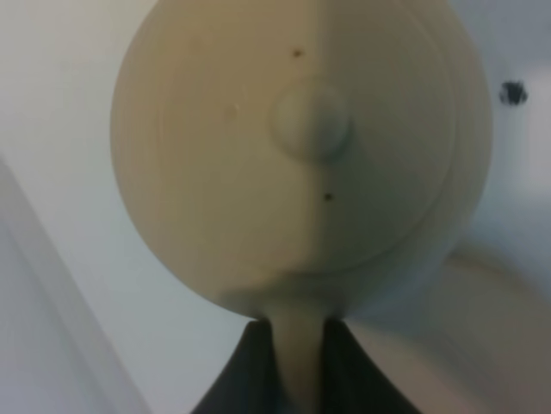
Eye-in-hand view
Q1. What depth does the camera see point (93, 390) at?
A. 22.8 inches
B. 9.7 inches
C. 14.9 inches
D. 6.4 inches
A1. C

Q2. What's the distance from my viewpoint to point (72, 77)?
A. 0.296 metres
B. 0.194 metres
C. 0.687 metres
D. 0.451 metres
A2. A

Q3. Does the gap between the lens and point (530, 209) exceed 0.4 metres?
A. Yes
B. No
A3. B

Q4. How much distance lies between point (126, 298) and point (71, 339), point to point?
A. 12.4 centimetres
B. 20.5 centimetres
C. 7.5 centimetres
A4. C

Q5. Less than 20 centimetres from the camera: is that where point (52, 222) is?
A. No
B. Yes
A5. A

